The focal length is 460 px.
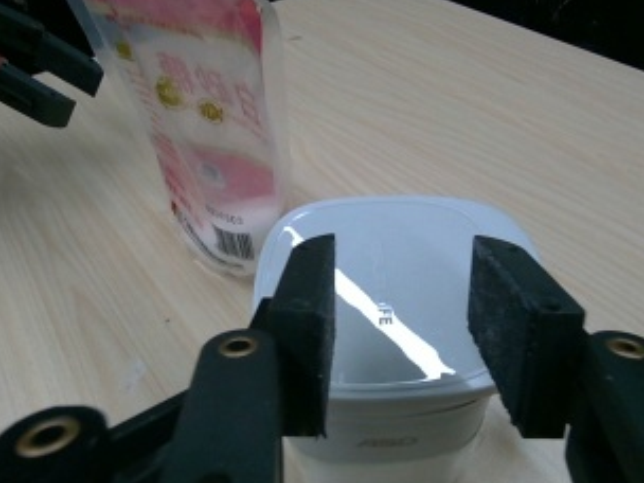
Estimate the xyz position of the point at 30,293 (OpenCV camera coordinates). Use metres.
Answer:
(-0.175, 0.032, 0.293)

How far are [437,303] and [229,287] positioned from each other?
17.6 cm

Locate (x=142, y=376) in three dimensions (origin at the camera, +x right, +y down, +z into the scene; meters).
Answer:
(-0.093, 0.071, 0.249)

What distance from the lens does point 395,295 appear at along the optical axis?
138mm

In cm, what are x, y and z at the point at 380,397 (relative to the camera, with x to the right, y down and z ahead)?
(1.5, 4.0, 11.8)

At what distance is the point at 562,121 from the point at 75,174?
40.3cm

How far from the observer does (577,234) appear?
0.966 ft

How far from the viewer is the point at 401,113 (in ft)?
1.334

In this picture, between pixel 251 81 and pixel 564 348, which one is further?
pixel 251 81

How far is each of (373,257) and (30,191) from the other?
1.044 ft

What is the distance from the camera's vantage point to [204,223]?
0.261 metres

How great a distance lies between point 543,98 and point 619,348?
1.352 feet

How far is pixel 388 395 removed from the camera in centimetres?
11.8

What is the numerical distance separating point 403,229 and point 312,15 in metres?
0.492

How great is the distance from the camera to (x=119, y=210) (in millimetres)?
339

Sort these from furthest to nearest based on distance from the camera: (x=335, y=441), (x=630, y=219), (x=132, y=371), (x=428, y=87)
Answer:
(x=428, y=87)
(x=630, y=219)
(x=132, y=371)
(x=335, y=441)

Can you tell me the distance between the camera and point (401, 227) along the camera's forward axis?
15.6 cm

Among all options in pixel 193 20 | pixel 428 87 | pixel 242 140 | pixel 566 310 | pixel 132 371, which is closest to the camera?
pixel 566 310

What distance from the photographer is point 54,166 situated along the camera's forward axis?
38.1 centimetres

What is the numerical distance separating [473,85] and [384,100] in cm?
9.1

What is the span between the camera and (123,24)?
7.48 inches

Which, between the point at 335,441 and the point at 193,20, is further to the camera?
the point at 193,20

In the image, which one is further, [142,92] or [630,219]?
[630,219]
